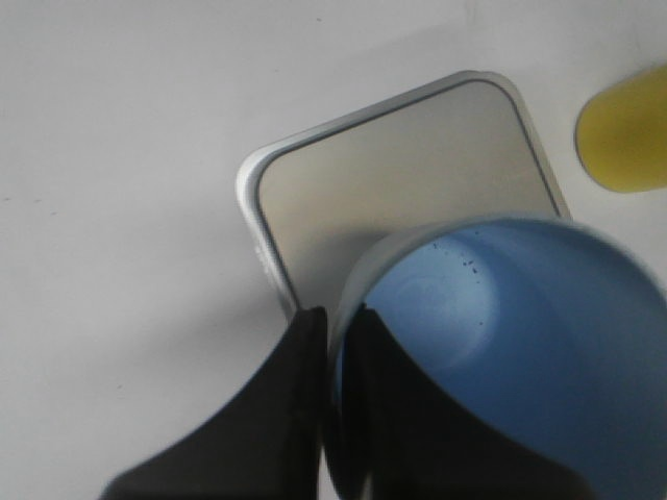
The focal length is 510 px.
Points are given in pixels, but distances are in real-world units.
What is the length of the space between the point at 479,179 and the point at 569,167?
84 mm

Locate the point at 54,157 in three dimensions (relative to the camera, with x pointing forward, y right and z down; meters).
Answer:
(0.241, -0.131, -0.032)

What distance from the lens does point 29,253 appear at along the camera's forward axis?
237mm

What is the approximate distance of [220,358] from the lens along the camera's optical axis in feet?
0.82

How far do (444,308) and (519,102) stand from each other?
0.12 m

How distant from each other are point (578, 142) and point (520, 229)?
0.478 ft

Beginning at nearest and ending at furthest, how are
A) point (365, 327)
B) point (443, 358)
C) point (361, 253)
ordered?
point (365, 327) < point (443, 358) < point (361, 253)

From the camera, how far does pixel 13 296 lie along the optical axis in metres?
0.23

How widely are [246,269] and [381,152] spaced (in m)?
0.09

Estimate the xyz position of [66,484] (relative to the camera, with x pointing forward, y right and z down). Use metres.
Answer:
(0.234, -0.122, 0.118)

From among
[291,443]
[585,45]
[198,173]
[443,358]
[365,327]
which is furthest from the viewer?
[585,45]

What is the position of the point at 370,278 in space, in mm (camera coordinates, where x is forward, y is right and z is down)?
(183, 13, 19)

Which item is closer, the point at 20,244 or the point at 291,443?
the point at 291,443

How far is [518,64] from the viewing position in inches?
11.47

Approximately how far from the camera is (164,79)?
25.4cm

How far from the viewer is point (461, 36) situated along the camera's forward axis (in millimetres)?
286

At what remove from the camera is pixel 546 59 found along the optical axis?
295 mm

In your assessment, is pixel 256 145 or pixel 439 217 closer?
pixel 439 217

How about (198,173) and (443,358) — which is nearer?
(443,358)

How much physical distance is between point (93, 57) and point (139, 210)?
3.03 inches

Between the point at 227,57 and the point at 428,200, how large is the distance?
4.91 inches

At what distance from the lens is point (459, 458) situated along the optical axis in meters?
0.06

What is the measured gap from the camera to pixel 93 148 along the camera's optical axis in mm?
245
